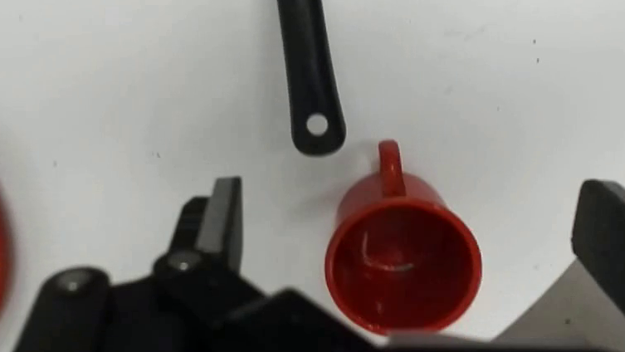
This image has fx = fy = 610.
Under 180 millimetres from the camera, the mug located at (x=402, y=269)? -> no
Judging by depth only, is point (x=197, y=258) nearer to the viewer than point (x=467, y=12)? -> yes
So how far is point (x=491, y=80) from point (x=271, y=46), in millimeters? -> approx. 154 millimetres
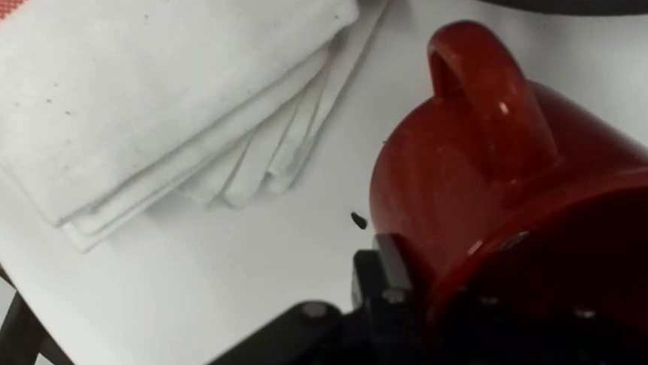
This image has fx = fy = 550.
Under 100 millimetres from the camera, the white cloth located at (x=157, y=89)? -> no
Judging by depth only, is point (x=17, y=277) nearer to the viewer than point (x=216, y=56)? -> no
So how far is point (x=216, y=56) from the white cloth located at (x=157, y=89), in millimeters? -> approx. 25 millimetres
